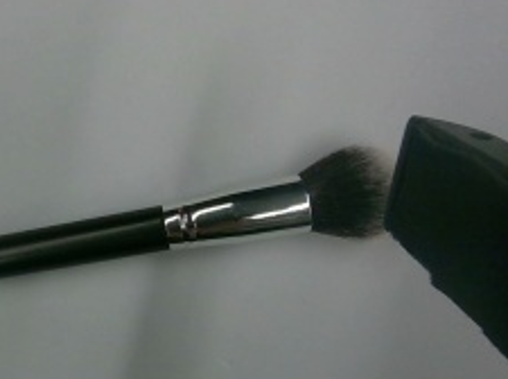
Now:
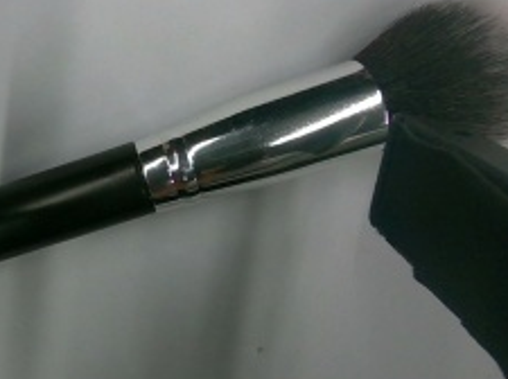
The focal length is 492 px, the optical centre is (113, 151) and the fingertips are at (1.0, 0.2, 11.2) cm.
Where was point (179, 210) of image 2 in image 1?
[185, 256]
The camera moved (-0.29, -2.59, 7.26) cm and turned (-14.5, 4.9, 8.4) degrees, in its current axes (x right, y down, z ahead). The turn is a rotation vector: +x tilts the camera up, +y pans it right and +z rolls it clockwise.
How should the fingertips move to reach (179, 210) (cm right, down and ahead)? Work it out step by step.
In image 1: (185, 256)
Lens distortion: small
Corrected for the turn = (185, 256) rotated by (14.5, -4.9, -8.4) degrees = (147, 122)
Parallax in y = 122 - 210 = -88 px
Pixels from centre = 122 - 151 = -29 px
Depth = (focal length * move down - pixels from centre * move ahead) / parallax = (492 * (-2.59) - (-29) * 7.26) / (-88) = (-1274.28 - (-210.54)) / (-88) = -1063.74 / (-88) = 12.1 cm
Right of the camera = (x - centre x) * depth / focal length = (179 - 113) * 12.1 / 492 = 1.6 cm
Down from the camera = (y - centre y) * depth / focal length = (210 - 151) * 12.1 / 492 = 1.5 cm
From the fingertips = (right, down, depth) - fingertips = (1.6, 1.5, 12.1) - (1.0, 0.2, 11.2) = (0.6, 1.3, 0.9) cm
If I closed now, would that point be between the fingertips? maybe
